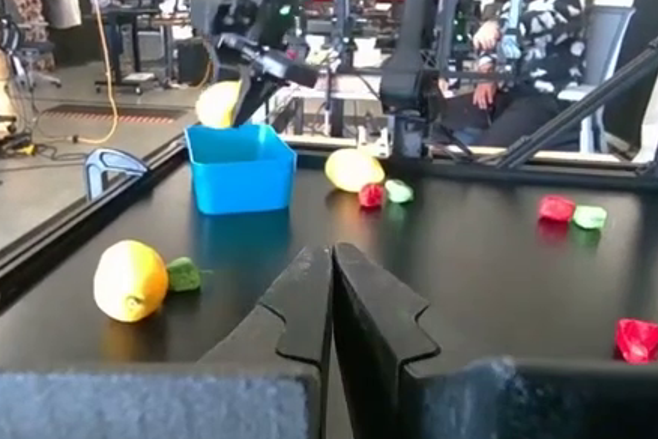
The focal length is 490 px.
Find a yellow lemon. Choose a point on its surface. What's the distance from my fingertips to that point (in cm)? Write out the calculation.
Where the fingertips would meet: at (335, 268), depth ≈ 11.0 cm
Yellow lemon: at (131, 281), depth ≈ 35.7 cm
Forward = object depth - fingertip depth = 35.7 - 11.0 = 24.7 cm
Right of the fingertips ≈ -12.7 cm
Down from the fingertips ≈ 5.3 cm
Distance = √(forward² + right² + down²) = √(24.7² + (-12.7)² + 5.3²) = 28.3 cm
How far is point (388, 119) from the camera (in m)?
0.748
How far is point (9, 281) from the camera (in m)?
0.409
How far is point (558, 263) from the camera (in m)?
0.462
